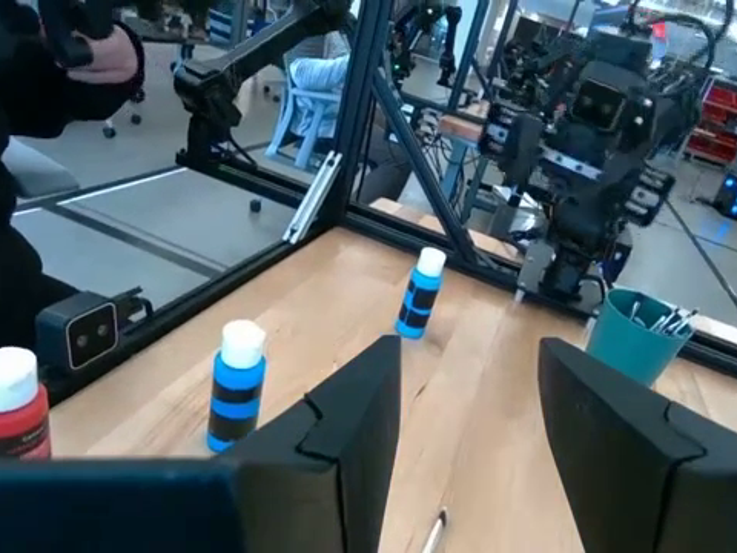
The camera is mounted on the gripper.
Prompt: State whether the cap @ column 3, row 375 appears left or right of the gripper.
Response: Left

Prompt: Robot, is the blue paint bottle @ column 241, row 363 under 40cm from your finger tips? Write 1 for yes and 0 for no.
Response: 1

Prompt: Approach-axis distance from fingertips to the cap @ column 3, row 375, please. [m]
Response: 0.119m

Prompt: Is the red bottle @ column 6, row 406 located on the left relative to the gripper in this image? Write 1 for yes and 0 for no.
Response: 1

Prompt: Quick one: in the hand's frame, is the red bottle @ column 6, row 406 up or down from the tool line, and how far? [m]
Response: Down 0.098m

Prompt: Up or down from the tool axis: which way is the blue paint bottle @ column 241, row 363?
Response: Down

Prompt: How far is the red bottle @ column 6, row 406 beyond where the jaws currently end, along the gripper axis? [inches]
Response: 4.6in

